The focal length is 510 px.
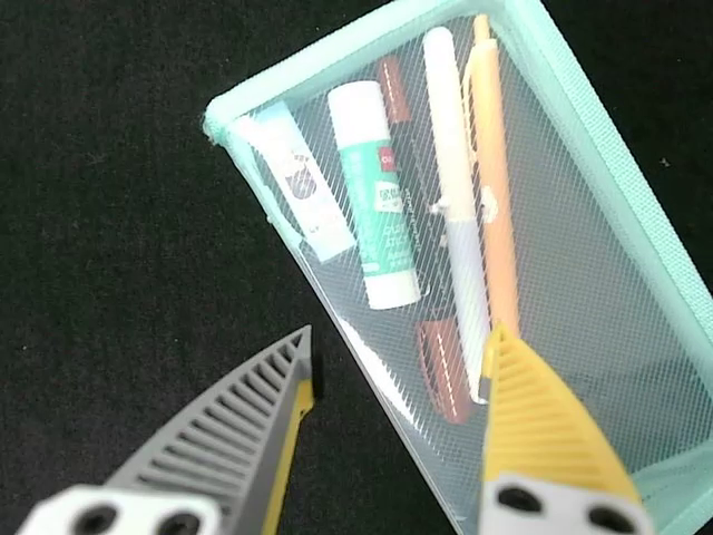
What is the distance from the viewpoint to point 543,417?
0.277ft

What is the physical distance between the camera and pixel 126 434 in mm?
199

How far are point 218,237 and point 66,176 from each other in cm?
6.3

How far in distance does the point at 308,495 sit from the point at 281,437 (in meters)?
0.127

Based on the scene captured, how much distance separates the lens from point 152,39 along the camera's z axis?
0.641ft

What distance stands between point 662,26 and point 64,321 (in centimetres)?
25.8

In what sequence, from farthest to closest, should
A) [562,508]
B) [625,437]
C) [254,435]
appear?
[625,437]
[254,435]
[562,508]

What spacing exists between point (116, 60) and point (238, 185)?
67 millimetres

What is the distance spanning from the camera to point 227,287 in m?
0.198

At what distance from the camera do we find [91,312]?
19.8 cm

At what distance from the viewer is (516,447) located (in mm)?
79

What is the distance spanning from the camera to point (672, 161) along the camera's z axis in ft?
0.649

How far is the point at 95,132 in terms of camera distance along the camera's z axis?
19.6 cm

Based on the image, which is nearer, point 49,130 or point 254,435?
point 254,435

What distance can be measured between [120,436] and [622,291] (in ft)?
0.629

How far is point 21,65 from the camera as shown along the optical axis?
0.196 metres

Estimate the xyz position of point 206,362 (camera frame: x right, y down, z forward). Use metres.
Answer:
(-0.054, 0.040, 0.199)

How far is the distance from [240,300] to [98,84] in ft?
0.326

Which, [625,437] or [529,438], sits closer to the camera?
[529,438]

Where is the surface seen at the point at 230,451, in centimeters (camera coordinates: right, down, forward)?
(-1.9, 3.1, 8.2)

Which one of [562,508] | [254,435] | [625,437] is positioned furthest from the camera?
[625,437]

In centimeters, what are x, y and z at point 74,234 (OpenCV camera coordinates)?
(-10.5, -1.0, 19.7)

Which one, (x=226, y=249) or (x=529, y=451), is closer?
(x=529, y=451)
